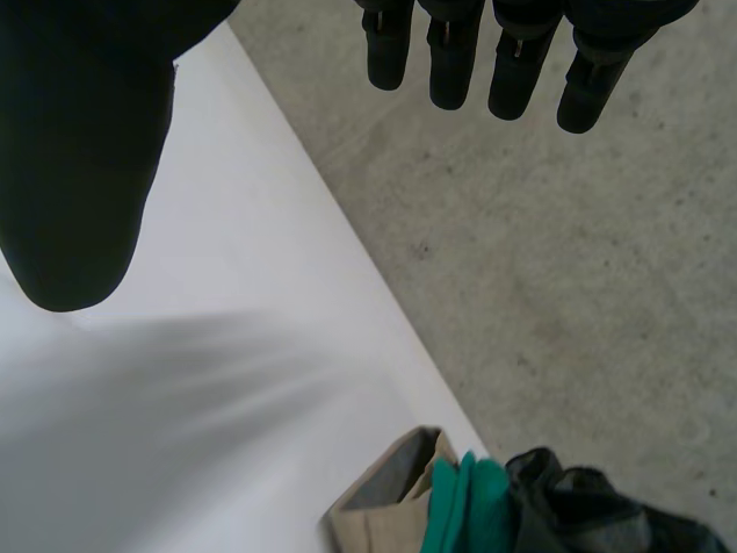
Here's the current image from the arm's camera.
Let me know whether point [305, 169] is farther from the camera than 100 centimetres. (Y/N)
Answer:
N
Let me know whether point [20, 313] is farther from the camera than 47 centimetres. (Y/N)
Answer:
N
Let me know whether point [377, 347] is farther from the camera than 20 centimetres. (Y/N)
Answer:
Y
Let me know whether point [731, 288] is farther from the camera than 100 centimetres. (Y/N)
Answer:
N
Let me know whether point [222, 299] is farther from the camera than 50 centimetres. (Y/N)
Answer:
N
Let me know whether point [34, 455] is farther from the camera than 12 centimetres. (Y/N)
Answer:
Y
